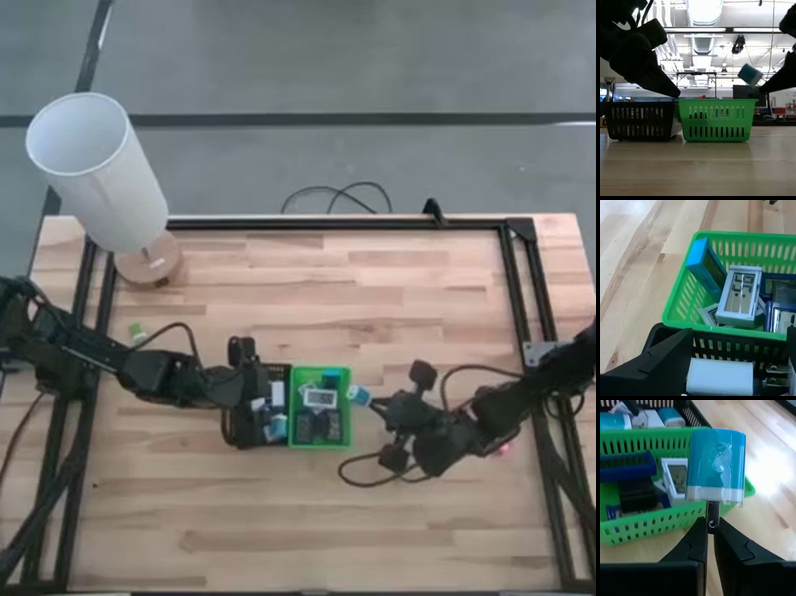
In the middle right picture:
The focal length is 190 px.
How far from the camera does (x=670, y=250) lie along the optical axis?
0.909ft

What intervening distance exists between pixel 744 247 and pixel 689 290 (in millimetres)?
77

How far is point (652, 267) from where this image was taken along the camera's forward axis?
0.261 metres

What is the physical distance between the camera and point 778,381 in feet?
0.479

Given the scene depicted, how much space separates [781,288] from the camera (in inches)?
6.70

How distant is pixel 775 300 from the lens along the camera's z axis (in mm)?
163

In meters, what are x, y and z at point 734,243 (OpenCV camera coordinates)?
(0.039, -0.058, 0.196)

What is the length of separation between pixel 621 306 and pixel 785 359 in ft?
0.610

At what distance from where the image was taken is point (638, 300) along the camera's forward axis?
233 mm

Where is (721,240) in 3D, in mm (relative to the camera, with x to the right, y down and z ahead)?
(26, -61, 198)

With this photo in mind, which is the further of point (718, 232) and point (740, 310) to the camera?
point (718, 232)

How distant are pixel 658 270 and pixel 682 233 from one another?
0.079 m

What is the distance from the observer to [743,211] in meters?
0.310

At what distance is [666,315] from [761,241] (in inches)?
4.74

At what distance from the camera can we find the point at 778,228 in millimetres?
271

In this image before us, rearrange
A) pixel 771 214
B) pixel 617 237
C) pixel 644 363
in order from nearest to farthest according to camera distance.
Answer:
pixel 644 363 < pixel 771 214 < pixel 617 237

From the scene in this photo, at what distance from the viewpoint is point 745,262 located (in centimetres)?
20.8

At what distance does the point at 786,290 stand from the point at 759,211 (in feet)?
0.640

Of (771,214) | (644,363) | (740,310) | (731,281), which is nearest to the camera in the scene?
(644,363)

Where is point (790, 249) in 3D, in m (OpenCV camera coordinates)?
(0.095, -0.050, 0.182)

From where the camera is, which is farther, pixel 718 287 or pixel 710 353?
pixel 718 287

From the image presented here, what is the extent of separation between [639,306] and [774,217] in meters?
0.243
